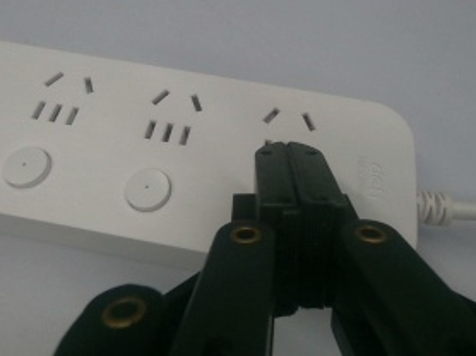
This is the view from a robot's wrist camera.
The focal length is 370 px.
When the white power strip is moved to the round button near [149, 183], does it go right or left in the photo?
right
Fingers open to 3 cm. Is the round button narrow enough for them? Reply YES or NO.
YES
